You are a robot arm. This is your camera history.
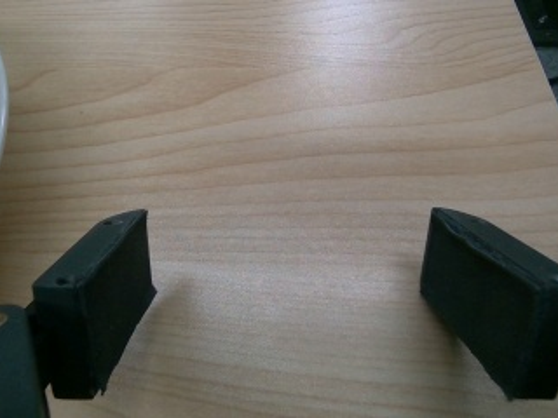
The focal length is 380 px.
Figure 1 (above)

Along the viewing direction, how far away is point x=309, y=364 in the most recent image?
approx. 10.0 centimetres

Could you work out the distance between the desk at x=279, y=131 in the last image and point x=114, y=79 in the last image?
approx. 7.7 centimetres

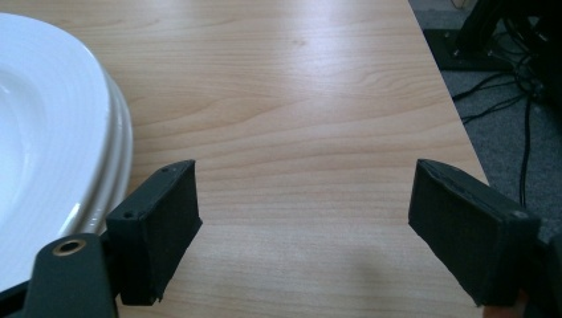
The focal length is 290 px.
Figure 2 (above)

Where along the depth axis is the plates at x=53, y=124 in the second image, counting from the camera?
approx. 11.4 centimetres

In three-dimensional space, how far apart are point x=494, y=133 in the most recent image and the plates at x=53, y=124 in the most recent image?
approx. 124.5 centimetres

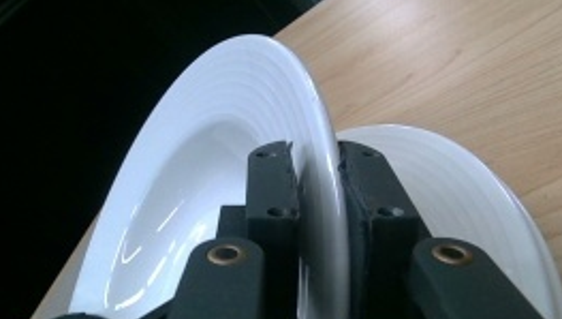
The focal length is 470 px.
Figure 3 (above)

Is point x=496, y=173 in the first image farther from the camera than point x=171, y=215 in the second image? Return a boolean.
true

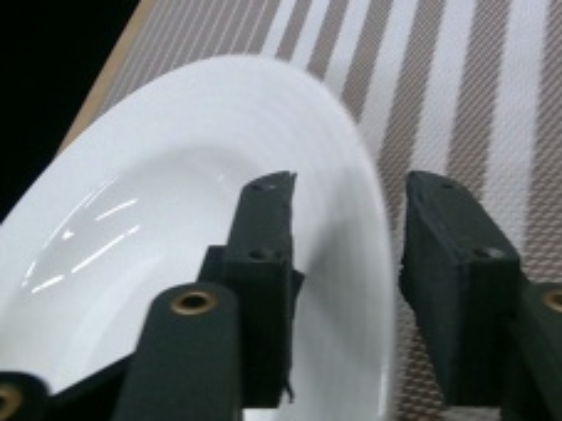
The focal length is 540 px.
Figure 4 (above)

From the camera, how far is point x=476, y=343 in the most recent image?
approx. 7.4 centimetres

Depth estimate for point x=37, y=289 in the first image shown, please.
approx. 6.1 centimetres

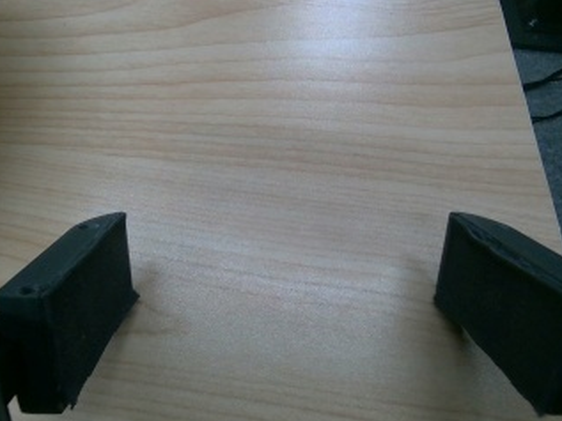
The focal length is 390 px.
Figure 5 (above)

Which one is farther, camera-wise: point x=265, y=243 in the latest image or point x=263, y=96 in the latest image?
point x=263, y=96 in the latest image

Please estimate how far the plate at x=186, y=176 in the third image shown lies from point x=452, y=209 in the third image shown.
approx. 12.3 centimetres

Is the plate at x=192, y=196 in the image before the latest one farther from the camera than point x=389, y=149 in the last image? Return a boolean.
true

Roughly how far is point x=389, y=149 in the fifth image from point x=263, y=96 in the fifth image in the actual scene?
approx. 4.8 centimetres

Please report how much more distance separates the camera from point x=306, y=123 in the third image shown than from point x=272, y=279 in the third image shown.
approx. 3.1 centimetres

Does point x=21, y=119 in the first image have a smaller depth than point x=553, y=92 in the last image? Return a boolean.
true

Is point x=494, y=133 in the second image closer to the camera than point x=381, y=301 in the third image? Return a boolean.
false

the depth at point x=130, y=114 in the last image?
approx. 13.1 centimetres

